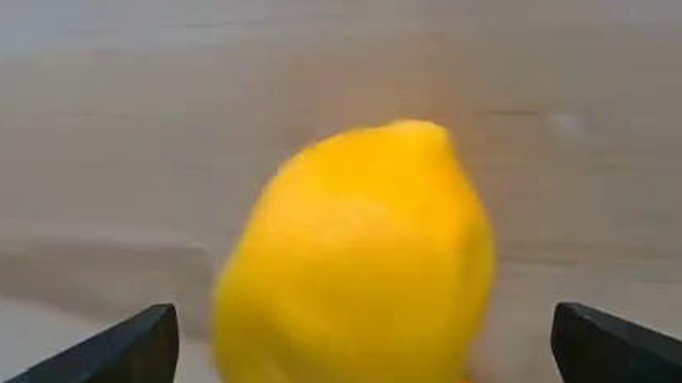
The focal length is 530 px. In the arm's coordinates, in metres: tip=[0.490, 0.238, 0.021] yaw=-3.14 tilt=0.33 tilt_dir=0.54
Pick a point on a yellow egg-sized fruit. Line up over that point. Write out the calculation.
Yellow egg-sized fruit: pixel (356, 294)
Where the gripper would land: (377, 326)
Gap right in the image ≈ 0.001 m
Gap up in the image ≈ 0.024 m
Image right, in the arm's axes = (cos(yaw), sin(yaw)) = (cos(-3.14), sin(-3.14)) = (-1.000, -0.002)
Image up, in the arm's axes = (-sin(yaw), cos(yaw)) = (0.002, -1.000)
Move = gap right · image right + gap up · image up = 0.001 · (-1.000, -0.002) + 0.024 · (0.002, -1.000) = (-0.001, -0.024) m
Goal = tip + move = (0.490, 0.238) + (-0.001, -0.024) = (0.489, 0.214) m
Length of the move = √((-0.001)² + (-0.024)²) = 0.024 m
Already lined up (within 0.02 m)? 0.024 ≥ 0.02, so no
